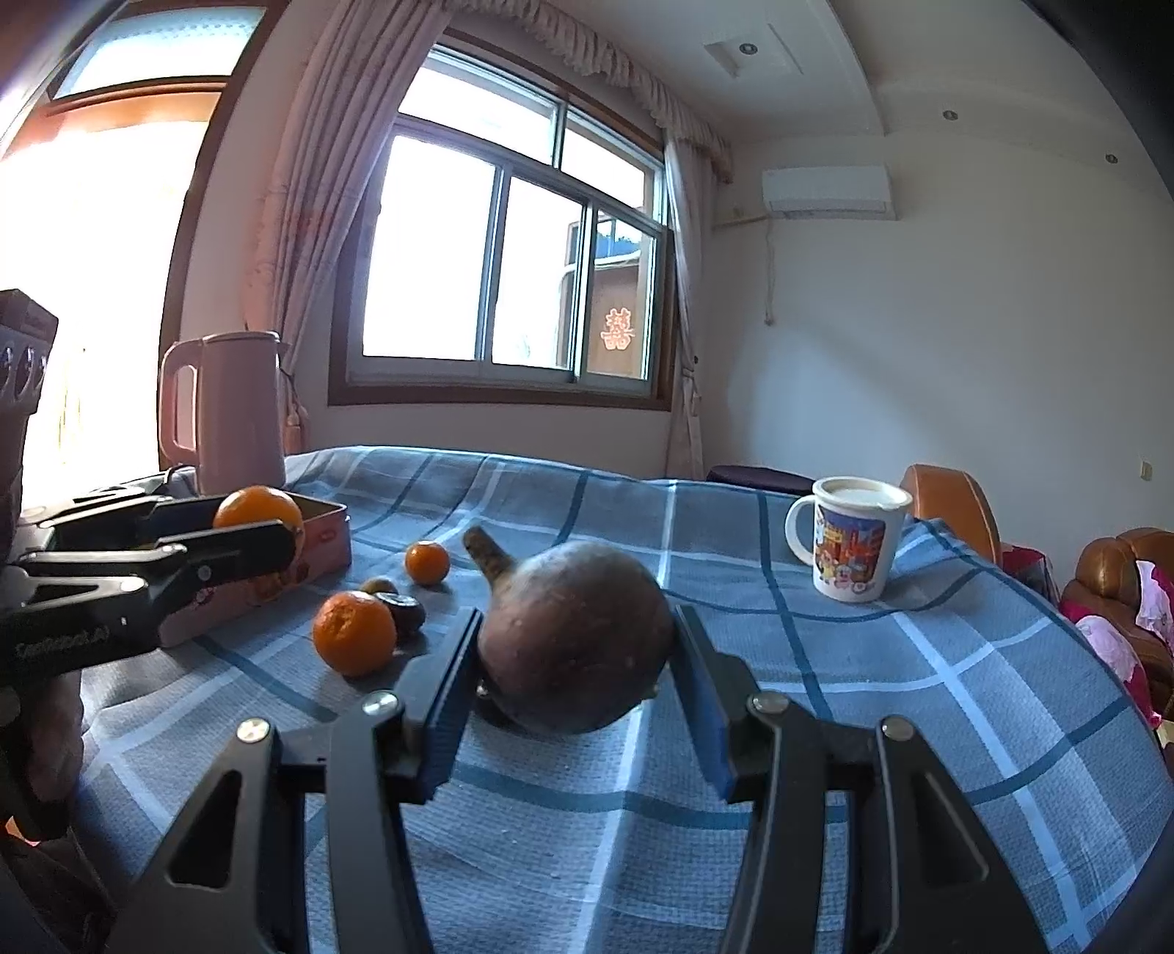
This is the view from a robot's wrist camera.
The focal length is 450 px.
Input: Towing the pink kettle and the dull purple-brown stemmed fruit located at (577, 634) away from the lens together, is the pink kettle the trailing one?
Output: no
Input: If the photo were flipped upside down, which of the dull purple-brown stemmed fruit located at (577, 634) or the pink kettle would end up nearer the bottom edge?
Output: the pink kettle
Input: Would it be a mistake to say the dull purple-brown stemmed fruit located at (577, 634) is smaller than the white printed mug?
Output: no
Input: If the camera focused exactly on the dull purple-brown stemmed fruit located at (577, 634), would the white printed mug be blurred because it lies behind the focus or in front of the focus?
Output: behind the focus
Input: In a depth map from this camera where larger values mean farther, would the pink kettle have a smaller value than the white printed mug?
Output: no
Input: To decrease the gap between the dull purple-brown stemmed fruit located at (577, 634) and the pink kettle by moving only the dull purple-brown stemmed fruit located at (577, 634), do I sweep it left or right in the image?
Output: left
